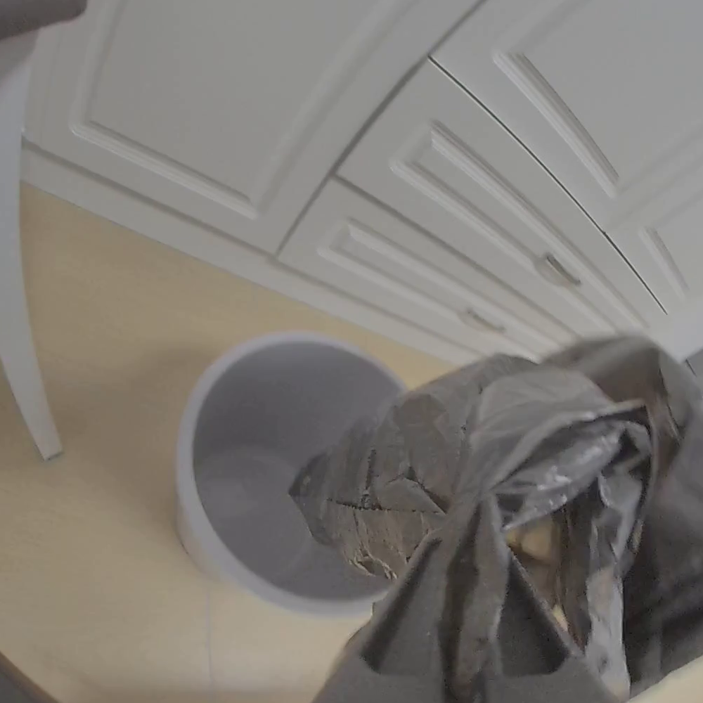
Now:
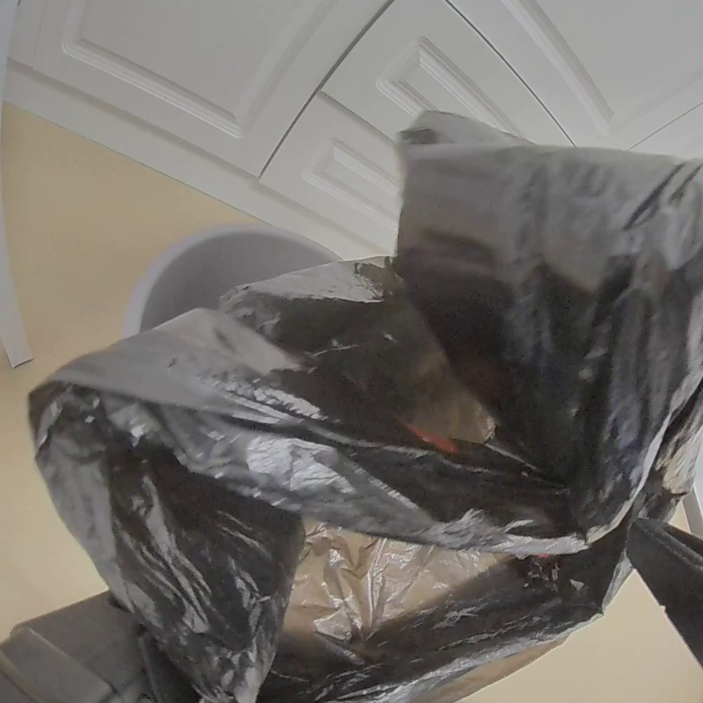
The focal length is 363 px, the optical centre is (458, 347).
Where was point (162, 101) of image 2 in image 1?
[175, 183]
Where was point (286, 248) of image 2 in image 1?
[318, 351]
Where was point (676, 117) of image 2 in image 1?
[680, 174]
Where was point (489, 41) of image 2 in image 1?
[499, 119]
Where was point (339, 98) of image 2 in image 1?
[353, 180]
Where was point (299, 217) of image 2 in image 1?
[317, 290]
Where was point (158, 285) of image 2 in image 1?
[202, 410]
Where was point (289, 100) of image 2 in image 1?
[304, 182]
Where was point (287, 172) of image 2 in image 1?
[303, 249]
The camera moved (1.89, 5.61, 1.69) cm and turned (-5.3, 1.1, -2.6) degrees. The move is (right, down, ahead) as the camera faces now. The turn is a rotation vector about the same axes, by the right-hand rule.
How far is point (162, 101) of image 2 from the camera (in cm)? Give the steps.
Match in image 1: (175, 183)
Lens distortion: too large to triangulate
Depth by eye ≈ 34.1 cm
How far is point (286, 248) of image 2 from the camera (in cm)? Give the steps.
Match in image 1: (318, 351)
Lens distortion: too large to triangulate
Depth by eye ≈ 29.6 cm
